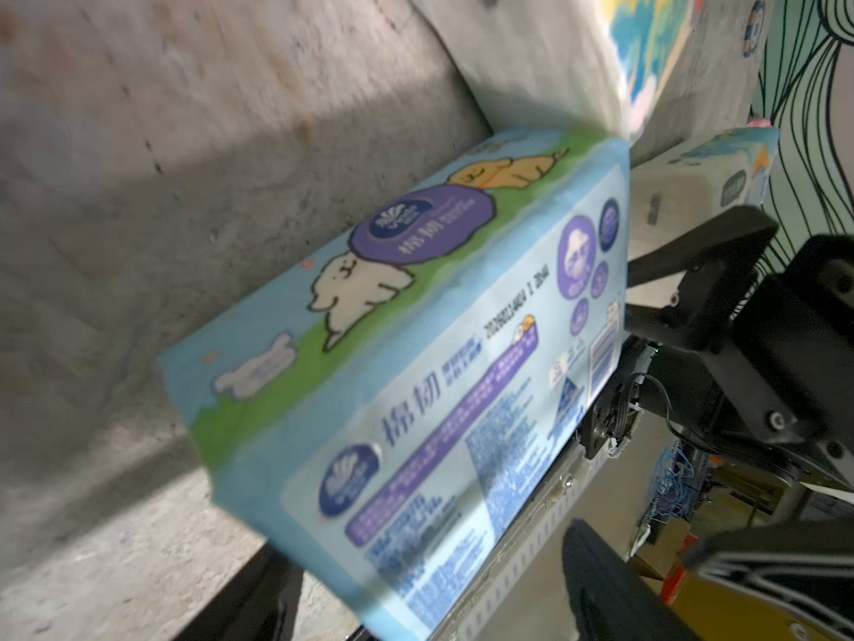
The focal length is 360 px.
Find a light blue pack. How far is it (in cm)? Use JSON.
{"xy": [382, 397], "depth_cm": 7.3}
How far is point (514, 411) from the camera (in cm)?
10.3
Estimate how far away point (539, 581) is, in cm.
34.2
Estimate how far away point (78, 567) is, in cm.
9.4
